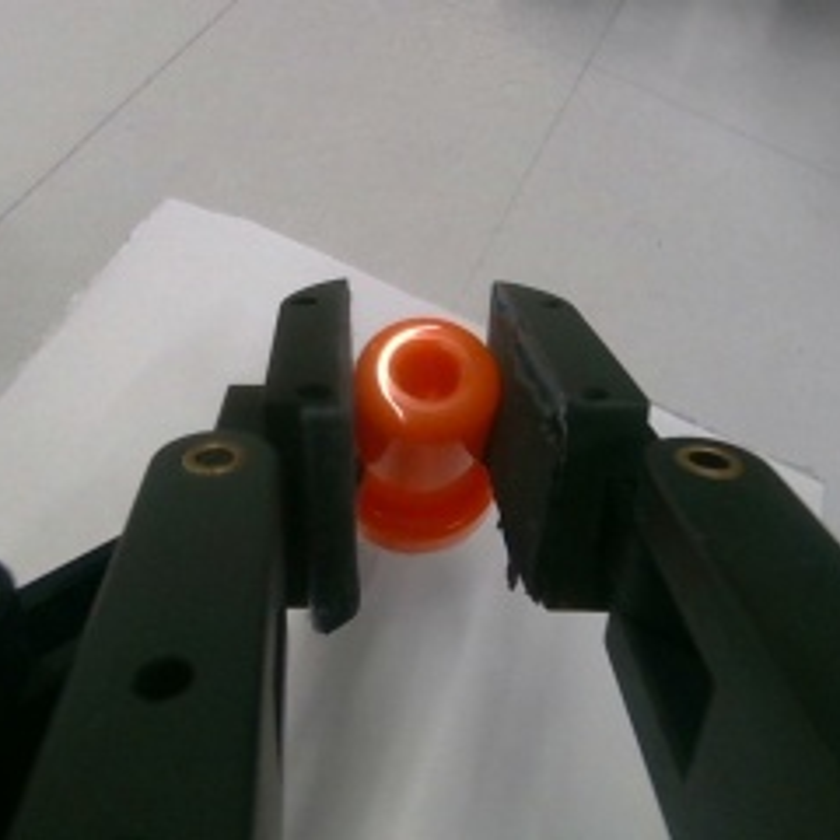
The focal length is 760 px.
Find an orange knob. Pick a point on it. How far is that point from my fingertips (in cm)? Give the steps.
Where the fingertips would meet: at (401, 387), depth ≈ 10.8 cm
Orange knob: at (425, 386), depth ≈ 10.4 cm
Ahead = object depth − fingertip depth = 10.4 − 10.8 = -0.4 cm
Right of the fingertips ≈ 0.3 cm
Down from the fingertips ≈ 0.0 cm
Distance = √(ahead² + right² + down²) = √((-0.4)² + 0.3² + 0.0²) = 0.5 cm
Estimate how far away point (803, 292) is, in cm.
18.4
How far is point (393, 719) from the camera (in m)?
0.12
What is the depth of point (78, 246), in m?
0.15
